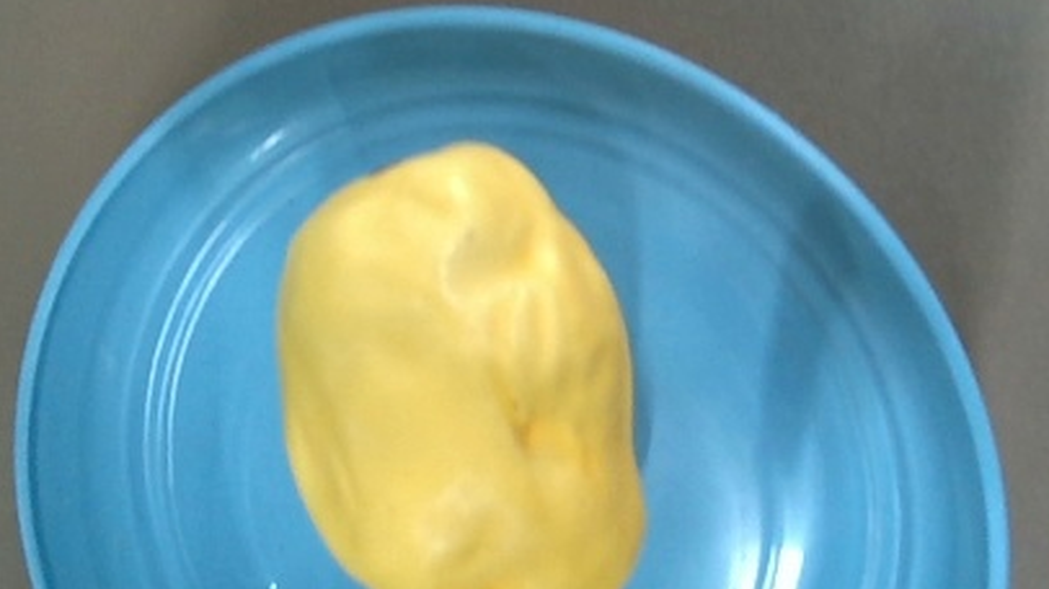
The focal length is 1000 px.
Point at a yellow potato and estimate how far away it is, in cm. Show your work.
Position in the image: (456, 352)
Endpoints: (285, 416), (632, 383)
Span in pixels = √((632 − 285)² + (416 − 383)²) = 349 px
True span ≈ 5.9 cm
Depth = focal length × true span / span in pixels = 1000 × 5.9 / 349 = 16.9 cm
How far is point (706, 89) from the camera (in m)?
0.166
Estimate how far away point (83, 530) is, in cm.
21.9
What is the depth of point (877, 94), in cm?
18.3
